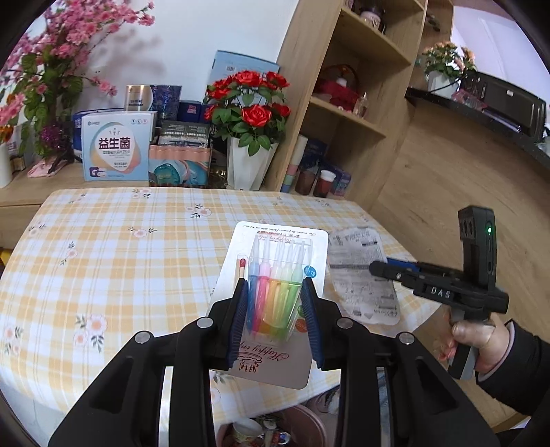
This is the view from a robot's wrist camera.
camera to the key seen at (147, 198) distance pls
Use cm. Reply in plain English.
I don't see the key anywhere in the frame.
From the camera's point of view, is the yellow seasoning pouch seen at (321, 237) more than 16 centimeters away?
I don't see the yellow seasoning pouch anywhere in the frame.
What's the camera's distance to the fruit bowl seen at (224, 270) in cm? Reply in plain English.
I don't see any fruit bowl in this image.
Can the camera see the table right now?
yep
